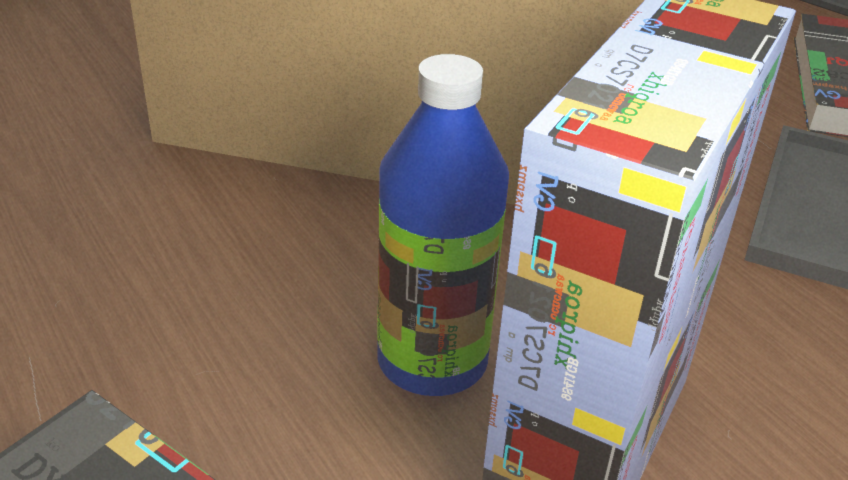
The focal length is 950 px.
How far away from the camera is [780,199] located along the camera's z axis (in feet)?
2.290

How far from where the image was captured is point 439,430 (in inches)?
20.28

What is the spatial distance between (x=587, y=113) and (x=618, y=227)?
0.041 meters

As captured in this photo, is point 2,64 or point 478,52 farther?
point 2,64

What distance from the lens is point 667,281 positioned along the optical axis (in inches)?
12.92

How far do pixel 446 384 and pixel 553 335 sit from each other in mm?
172

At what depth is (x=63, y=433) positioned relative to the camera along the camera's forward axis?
42.4 cm

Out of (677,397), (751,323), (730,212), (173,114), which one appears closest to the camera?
(730,212)

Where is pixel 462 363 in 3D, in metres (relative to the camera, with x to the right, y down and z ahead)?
(0.021, 0.068, 0.524)

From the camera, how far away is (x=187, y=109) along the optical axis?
2.314 feet

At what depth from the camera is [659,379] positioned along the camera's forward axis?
41.2 cm

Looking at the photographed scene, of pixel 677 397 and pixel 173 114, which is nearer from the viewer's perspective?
pixel 677 397

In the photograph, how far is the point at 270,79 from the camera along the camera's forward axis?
2.204 ft

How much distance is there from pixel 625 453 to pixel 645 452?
0.088 meters

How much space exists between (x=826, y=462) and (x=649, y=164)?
0.933ft

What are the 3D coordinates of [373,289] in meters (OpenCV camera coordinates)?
(-0.032, 0.031, 0.605)

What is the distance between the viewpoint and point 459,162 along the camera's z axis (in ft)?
1.483

